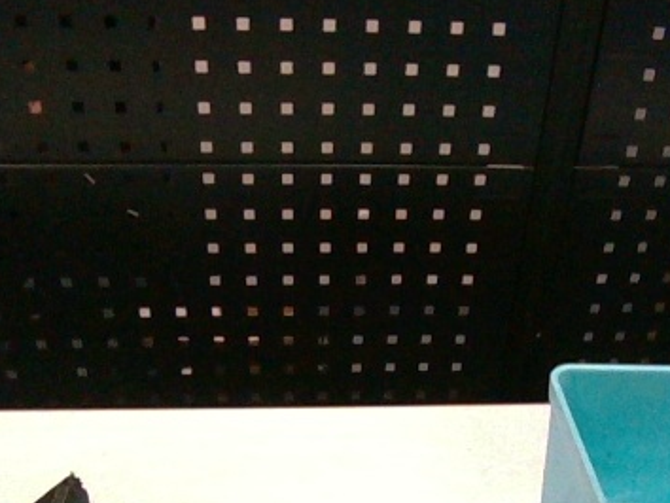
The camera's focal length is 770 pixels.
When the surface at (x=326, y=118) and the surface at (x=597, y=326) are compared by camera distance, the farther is the surface at (x=597, y=326).
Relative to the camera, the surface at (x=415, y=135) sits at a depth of 72.5 cm.
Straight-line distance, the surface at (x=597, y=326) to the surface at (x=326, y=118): 37.7 cm.
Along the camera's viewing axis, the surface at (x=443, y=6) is 67.8 cm out.
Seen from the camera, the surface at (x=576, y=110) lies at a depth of 72.7 cm.
